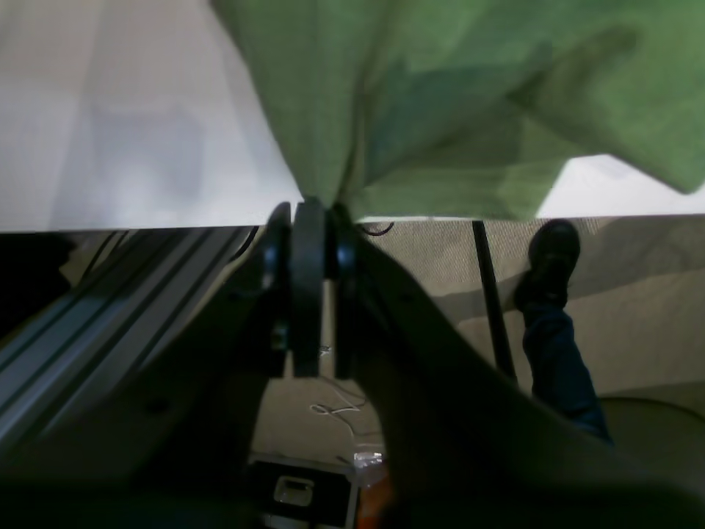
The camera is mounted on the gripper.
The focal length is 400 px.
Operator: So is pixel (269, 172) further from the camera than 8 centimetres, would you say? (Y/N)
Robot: Y
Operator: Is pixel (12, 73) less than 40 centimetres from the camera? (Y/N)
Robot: Y
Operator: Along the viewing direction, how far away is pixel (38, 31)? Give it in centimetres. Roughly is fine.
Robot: about 14 centimetres
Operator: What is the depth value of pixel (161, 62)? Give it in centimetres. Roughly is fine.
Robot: about 14 centimetres
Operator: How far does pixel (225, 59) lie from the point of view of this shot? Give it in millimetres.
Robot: about 138 millimetres
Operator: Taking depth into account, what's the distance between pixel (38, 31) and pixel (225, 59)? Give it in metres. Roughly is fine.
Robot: about 0.07 metres
